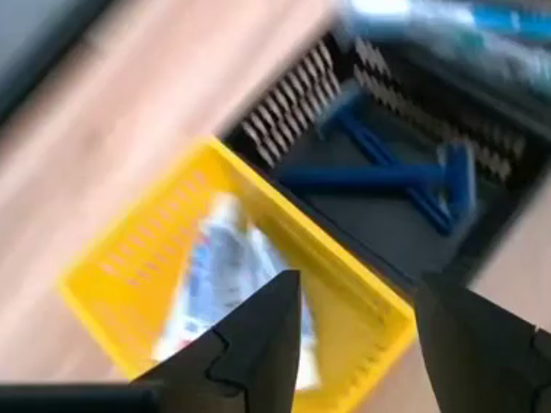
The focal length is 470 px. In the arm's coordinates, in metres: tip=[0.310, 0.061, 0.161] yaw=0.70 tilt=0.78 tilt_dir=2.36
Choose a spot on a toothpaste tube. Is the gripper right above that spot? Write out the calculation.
Toothpaste tube: at (271, 258)
Going straight down, the gripper lands at: (364, 362)
Gap right in the picture ~ -0.049 m
Gap up in the picture ~ 0.057 m
Picture right, in the arm's axes = (cos(yaw), sin(yaw)) = (cos(0.70), sin(0.70)) = (0.765, 0.644)
Picture up, in the arm's axes = (-sin(yaw), cos(yaw)) = (-0.644, 0.765)
Move = gap right * picture right + gap up * picture up = -0.049 * (0.765, 0.644) + 0.057 * (-0.644, 0.765) = (-0.074, 0.012) m
New position = tip + move = (0.310, 0.061) + (-0.074, 0.012) = (0.236, 0.073) m
Distance to move = sqrt((-0.074)**2 + 0.012**2) = 0.075 m
Lined up (within 0.02 m)? 0.075 >= 0.02, so no
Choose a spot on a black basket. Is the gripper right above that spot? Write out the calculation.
Black basket: at (422, 112)
Going straight down, the gripper lands at: (364, 362)
Gap right in the picture ~ 0.042 m
Gap up in the picture ~ 0.150 m
Picture right, in the arm's axes = (cos(yaw), sin(yaw)) = (cos(0.70), sin(0.70)) = (0.765, 0.644)
Picture up, in the arm's axes = (-sin(yaw), cos(yaw)) = (-0.644, 0.765)
Move = gap right * picture right + gap up * picture up = 0.042 * (0.765, 0.644) + 0.150 * (-0.644, 0.765) = (-0.064, 0.142) m
New position = tip + move = (0.310, 0.061) + (-0.064, 0.142) = (0.246, 0.203) m
Distance to move = sqrt((-0.064)**2 + 0.142**2) = 0.156 m
Lined up (within 0.02 m)? 0.156 >= 0.02, so no
